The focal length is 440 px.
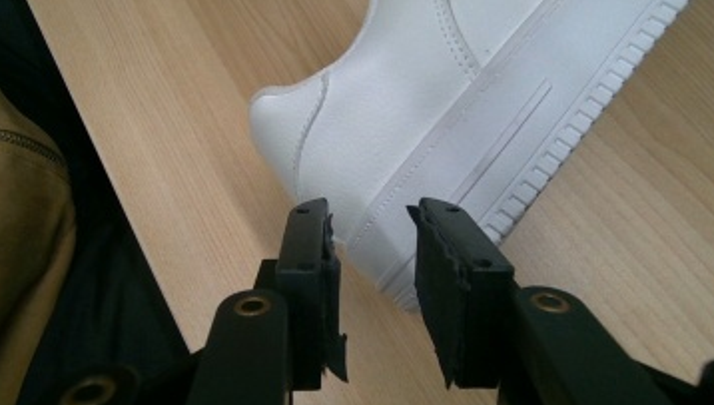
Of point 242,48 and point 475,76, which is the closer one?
point 475,76

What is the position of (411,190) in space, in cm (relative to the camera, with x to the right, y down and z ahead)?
(1.6, -0.4, 13.2)

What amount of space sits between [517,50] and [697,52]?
15.5cm

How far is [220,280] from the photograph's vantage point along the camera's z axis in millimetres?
203

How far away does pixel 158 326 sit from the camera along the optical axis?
0.28 meters

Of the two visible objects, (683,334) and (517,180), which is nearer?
(517,180)

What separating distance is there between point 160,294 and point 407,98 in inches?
9.02

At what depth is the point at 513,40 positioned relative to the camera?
0.13m

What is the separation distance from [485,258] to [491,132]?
6.3 centimetres

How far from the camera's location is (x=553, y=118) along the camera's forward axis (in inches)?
4.98

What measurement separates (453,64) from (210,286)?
0.15 metres

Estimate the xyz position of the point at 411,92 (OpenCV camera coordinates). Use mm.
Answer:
(17, -34, 135)

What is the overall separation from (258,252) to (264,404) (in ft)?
0.53

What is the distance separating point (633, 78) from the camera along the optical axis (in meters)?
0.22

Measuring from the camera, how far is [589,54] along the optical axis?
12.9 cm

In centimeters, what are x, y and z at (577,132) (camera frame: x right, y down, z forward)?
(6.3, -2.0, 12.6)

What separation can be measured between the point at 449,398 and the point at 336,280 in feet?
0.44

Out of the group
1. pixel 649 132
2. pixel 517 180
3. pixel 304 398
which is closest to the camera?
pixel 517 180

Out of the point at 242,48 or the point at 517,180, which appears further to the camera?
the point at 242,48

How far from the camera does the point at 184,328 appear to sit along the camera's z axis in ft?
0.65

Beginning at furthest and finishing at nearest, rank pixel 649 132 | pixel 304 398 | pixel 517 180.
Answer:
1. pixel 649 132
2. pixel 304 398
3. pixel 517 180

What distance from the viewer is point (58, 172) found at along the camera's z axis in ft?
0.93

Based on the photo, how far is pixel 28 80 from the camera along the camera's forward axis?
330 millimetres
